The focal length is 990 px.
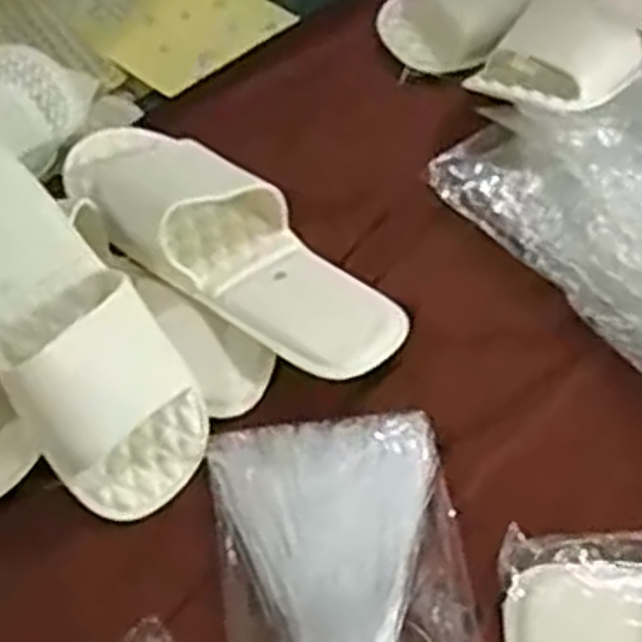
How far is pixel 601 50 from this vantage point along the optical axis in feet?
2.558

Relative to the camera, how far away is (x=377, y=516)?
59.0cm

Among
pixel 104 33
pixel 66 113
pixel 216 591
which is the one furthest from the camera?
pixel 104 33

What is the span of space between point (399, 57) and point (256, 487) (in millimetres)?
391

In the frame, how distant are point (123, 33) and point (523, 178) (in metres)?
0.452

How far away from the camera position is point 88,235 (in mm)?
645

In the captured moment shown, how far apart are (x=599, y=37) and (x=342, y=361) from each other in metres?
0.348

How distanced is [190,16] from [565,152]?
425mm

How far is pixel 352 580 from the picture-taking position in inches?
22.64

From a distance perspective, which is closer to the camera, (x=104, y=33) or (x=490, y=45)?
(x=490, y=45)

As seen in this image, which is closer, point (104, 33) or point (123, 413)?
point (123, 413)

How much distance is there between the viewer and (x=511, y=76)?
778 millimetres

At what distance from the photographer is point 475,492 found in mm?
626

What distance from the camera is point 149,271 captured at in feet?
2.191

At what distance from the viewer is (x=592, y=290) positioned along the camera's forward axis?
27.30 inches

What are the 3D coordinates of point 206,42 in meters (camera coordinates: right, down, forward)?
(-0.113, -0.273, 0.969)

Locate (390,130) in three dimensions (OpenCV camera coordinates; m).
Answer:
(0.054, -0.149, 0.782)

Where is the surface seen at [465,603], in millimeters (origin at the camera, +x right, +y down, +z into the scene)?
(83, 163, 572)

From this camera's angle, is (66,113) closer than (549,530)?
No

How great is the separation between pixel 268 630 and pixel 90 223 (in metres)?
0.286

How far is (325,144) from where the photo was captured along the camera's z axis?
30.68 inches

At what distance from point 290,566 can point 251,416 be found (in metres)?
0.104

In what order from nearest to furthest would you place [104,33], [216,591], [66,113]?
[216,591] → [66,113] → [104,33]
